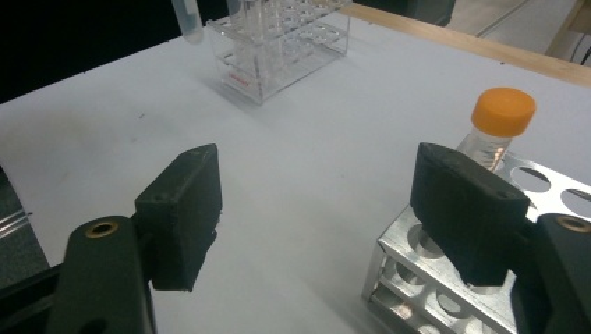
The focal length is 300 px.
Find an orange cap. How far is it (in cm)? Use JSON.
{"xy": [505, 106], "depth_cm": 12.1}
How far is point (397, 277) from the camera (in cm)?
16.1
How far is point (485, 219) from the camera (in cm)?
6.9
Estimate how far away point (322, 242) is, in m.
0.224
